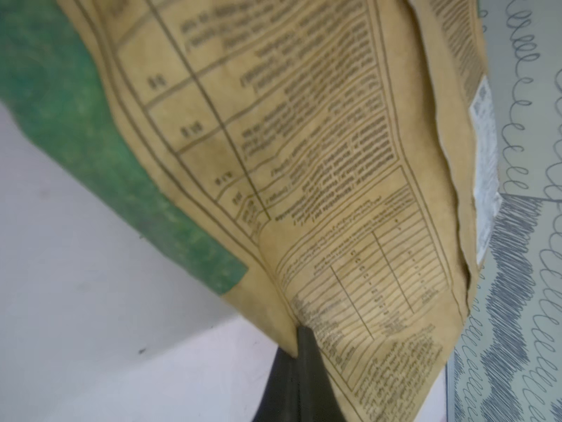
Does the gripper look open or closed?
Closed or nearly closed
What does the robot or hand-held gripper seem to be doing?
Gripping or handling a printed package
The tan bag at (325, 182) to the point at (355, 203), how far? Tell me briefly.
Measured in 3D, the distance from the tan bag at (325, 182) to the point at (355, 203) is 1.6cm.
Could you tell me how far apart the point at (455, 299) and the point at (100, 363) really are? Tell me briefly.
A straight line from the point at (455, 299) to the point at (100, 363) would be 15.8cm long.
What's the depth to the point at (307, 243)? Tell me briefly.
The estimated depth of the point at (307, 243) from the camera is 9.0cm.
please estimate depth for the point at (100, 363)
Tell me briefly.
The point at (100, 363) has a depth from the camera of 9.0cm.
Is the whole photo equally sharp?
No, the upper left is blurry while other parts are clearer.
